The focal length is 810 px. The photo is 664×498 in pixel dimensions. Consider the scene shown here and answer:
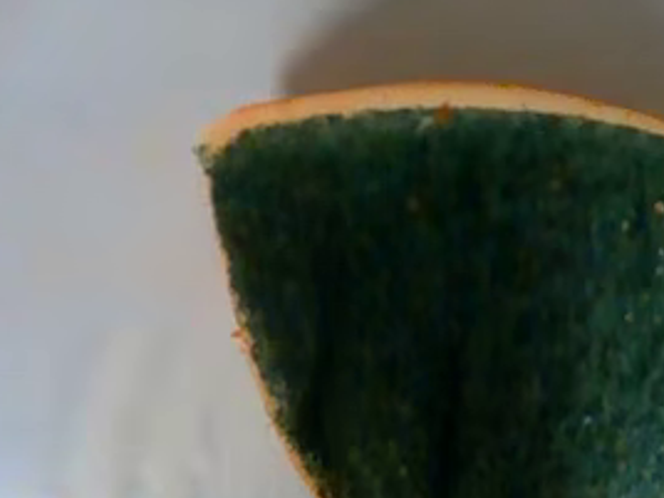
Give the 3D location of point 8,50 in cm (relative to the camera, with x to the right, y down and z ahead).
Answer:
(-2.9, -1.8, 8.2)

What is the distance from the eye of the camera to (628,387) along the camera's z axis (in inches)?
2.46

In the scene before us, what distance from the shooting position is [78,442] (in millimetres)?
90

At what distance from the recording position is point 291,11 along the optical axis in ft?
0.267

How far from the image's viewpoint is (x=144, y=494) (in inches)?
3.59

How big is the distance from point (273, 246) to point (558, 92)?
3.5 centimetres

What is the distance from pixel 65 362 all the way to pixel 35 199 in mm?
17

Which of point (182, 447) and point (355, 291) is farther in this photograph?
point (182, 447)

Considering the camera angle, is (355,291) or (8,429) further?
(8,429)

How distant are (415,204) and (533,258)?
0.010 meters

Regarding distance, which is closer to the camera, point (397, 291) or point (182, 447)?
point (397, 291)

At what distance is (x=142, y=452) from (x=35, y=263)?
0.87 inches

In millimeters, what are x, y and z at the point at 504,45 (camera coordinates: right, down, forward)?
(18, -21, 82)

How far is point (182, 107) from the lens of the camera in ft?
0.274

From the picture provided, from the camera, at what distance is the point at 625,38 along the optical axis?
81mm

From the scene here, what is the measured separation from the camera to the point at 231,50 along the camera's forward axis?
0.082 m

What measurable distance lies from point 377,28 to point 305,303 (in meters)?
0.030

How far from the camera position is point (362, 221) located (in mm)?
66

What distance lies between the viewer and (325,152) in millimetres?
66

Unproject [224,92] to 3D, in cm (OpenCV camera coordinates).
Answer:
(-1.0, -1.5, 8.3)
